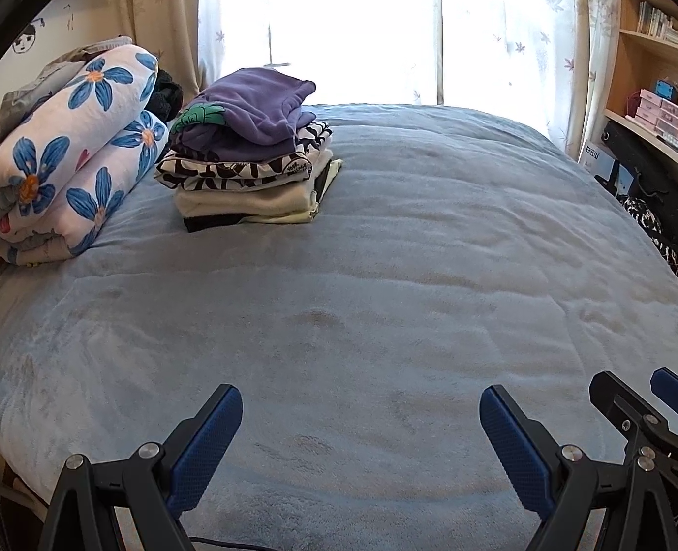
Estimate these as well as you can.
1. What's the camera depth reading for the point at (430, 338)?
It's roughly 11.6 in from the lens.
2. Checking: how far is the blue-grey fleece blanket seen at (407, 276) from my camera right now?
Approximately 14.3 in.
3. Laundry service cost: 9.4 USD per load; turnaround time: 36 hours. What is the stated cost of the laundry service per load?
The laundry service costs 9.4 USD per load.
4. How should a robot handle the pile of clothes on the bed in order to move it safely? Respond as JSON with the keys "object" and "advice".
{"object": "pile of clothes", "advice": "Support it from beneath and keep it level so that the layers do not slide apart."}
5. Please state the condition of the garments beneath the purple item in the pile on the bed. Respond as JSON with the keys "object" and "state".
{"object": "garments beneath the purple item", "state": "folded and stacked"}
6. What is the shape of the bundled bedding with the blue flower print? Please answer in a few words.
Thick, rounded rolls
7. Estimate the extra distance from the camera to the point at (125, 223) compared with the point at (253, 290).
6.8 in more distance.
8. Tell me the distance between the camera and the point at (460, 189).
The depth is 21.6 in.
